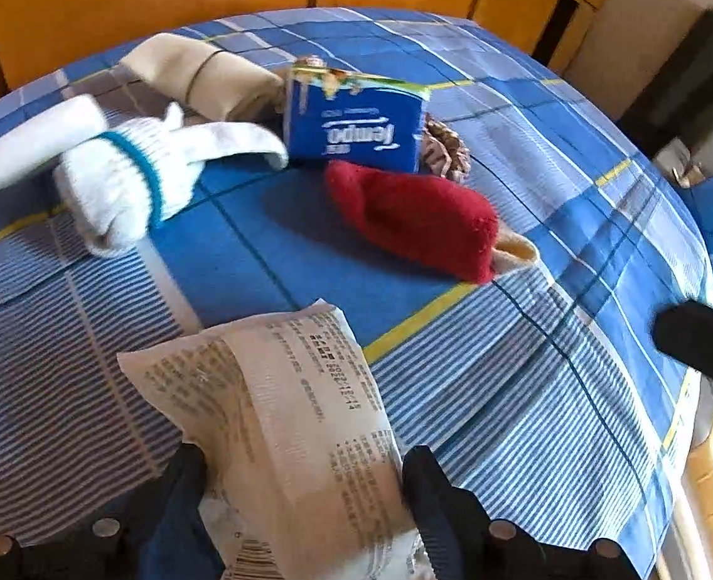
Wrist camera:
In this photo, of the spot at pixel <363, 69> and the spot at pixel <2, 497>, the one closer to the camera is the spot at pixel <2, 497>.
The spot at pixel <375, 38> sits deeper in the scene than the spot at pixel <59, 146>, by 24cm.
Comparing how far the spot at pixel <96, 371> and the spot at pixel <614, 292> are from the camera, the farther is the spot at pixel <614, 292>.
